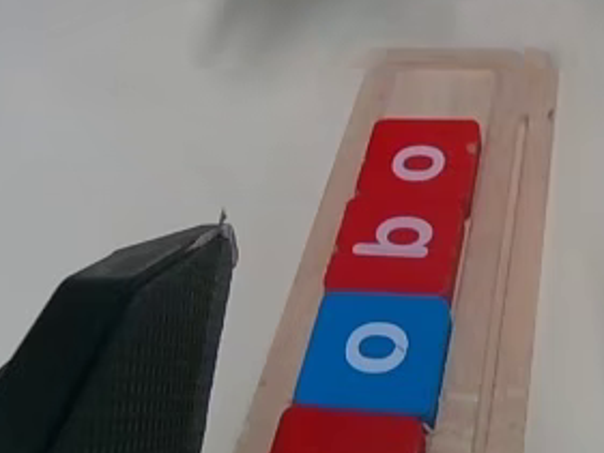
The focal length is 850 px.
<question>Tell me if the point at (x=422, y=59) is beyond 160 mm from the camera.</question>
<answer>yes</answer>
<question>Please compare the point at (x=439, y=447) and the point at (x=250, y=144) and say which is nearer to the camera. Tell me briefly.</question>
<answer>The closer one is the point at (x=439, y=447).</answer>
<question>Can you tell me which is farther away, the point at (x=317, y=366) or the point at (x=566, y=7)? Tell me briefly.</question>
<answer>It would be the point at (x=566, y=7).</answer>
<question>Depth reading at the point at (x=119, y=119)? Report lengths in mm. Roughly is fine. Tell me briefly.</question>
<answer>Its depth is about 284 mm.</answer>
<question>Range to the point at (x=439, y=108)? Report lengths in mm. Roughly is fine. Tell me briefly.</question>
<answer>The depth is 248 mm.</answer>
<question>What's the 3D distance the point at (x=439, y=447) to the point at (x=317, y=366)? Report lengths in mm. Roughly is fine. Tell me briefly.</question>
<answer>approx 32 mm</answer>
<question>Report the point-to-point distance between the point at (x=439, y=108) and the point at (x=250, y=144). Report lengths in mm. Roughly is fine. Tell me briefly.</question>
<answer>My estimate is 58 mm.</answer>
